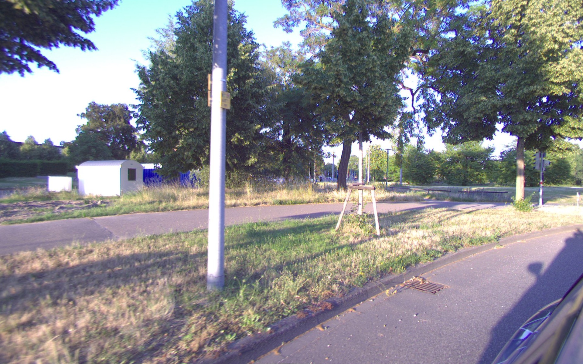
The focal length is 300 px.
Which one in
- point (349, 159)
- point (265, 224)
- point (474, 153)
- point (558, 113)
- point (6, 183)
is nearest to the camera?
point (265, 224)

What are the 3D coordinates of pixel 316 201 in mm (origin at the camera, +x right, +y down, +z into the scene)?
(1461, 1125, 15438)

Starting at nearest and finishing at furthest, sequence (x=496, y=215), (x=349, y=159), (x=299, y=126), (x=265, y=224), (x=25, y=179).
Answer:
(x=265, y=224) → (x=496, y=215) → (x=349, y=159) → (x=299, y=126) → (x=25, y=179)

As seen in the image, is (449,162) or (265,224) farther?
(449,162)

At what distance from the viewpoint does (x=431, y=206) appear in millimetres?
15182

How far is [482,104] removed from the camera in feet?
38.4

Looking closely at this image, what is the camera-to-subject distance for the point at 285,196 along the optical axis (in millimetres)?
15689

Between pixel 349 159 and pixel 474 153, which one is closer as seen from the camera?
pixel 349 159

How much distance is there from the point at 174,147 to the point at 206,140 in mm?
3399

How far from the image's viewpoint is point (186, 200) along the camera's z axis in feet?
43.6

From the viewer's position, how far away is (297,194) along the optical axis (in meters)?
16.3

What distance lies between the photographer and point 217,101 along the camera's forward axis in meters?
3.66

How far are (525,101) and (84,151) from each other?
37343 millimetres

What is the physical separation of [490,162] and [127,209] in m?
61.3

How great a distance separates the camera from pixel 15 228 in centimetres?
753

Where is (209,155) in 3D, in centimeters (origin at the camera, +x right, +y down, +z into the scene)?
(-365, -106, 1412)

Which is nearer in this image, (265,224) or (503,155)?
(265,224)

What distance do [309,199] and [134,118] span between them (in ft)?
29.6

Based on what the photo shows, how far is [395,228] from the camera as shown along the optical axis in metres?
8.23

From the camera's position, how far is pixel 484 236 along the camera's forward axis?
6.93 m

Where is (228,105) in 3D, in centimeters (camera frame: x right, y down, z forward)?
(-72, -85, 366)

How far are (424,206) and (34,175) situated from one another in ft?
152

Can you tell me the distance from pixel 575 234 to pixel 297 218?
7933 mm
